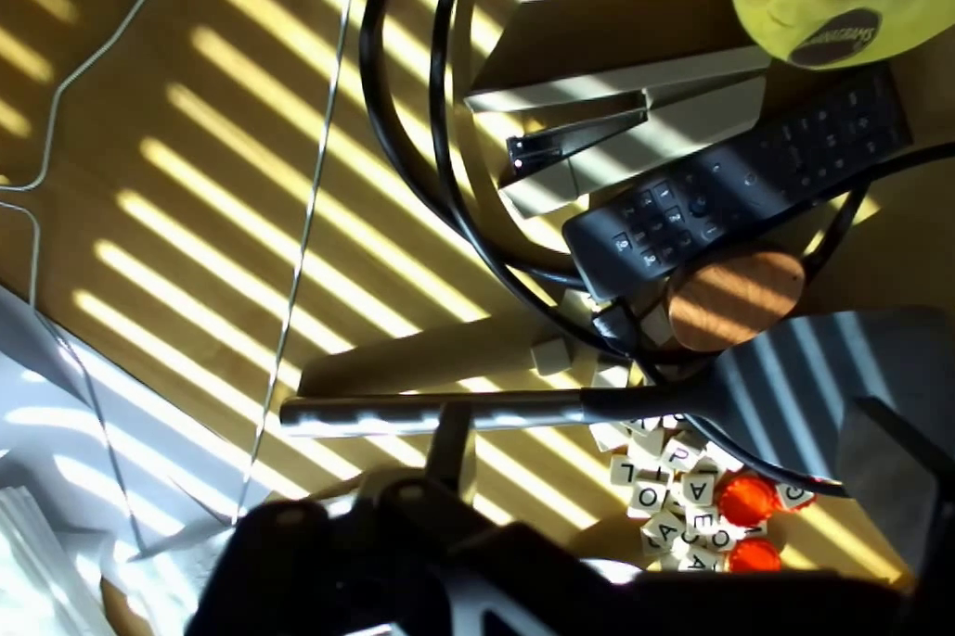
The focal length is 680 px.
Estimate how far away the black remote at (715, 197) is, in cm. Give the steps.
True size ≈ 17.3 cm
Edge pixels: (577, 264), (901, 108)
Apparent size = √((901 − 577)² + (264 − 108)²) = 360 px
Depth = focal length × true size ÷ apparent size = 680 × 17.3 ÷ 360 = 32.7 cm
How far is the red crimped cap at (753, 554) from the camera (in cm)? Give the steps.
True size ≈ 3.1 cm
Edge pixels: (728, 555), (777, 554)
Apparent size = √((777 − 728)² + (555 − 554)²) = 49 px
Depth = focal length × true size ÷ apparent size = 680 × 3.1 ÷ 49 = 43.0 cm
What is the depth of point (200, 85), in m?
0.326
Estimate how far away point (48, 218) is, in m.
0.339
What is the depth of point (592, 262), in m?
0.336
